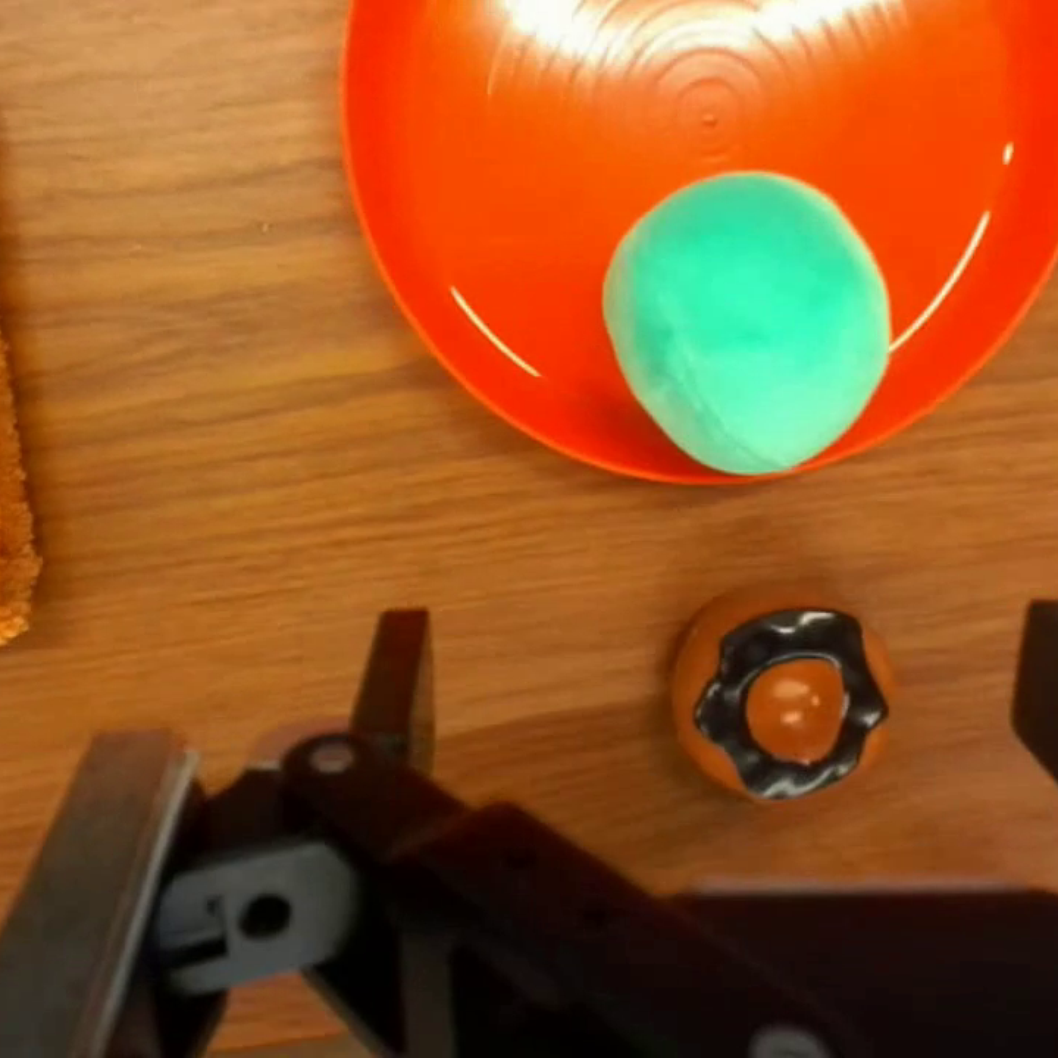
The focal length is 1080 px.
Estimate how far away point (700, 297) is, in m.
0.224
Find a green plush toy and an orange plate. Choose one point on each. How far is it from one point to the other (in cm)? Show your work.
Green plush toy: pixel (742, 291), depth ~ 22.2 cm
Orange plate: pixel (540, 112), depth ~ 27.9 cm
Gap across the image ~ 7.2 cm
Depth gap = 27.9 - 22.2 = 5.7 cm
Straight-line distance = sqrt(gap across the image**2 + depth gap**2) = sqrt(7.2**2 + 5.7**2) = 9.2 cm
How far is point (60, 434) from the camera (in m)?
0.292
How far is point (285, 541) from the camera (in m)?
0.302
